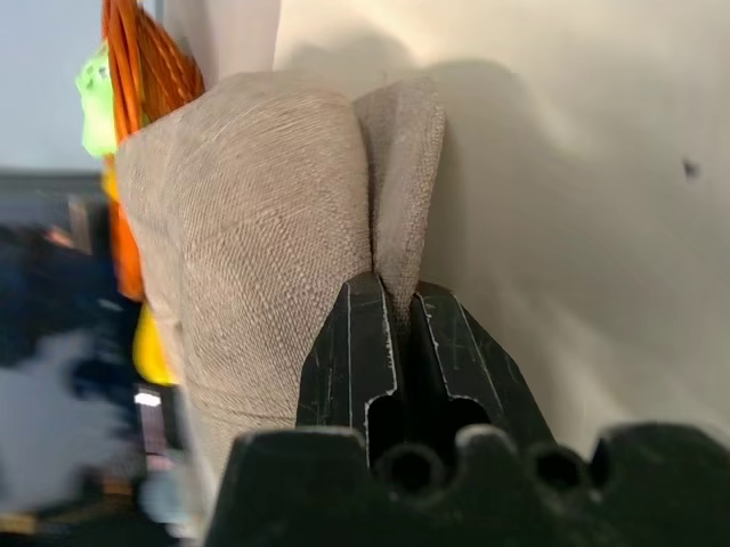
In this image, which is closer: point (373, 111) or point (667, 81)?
point (667, 81)

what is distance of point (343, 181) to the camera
approximately 0.110 m

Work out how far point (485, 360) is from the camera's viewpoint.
approximately 0.073 m

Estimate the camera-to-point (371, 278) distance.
approximately 0.096 m

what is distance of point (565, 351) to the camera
approximately 0.089 m

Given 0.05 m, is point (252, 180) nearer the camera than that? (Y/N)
N

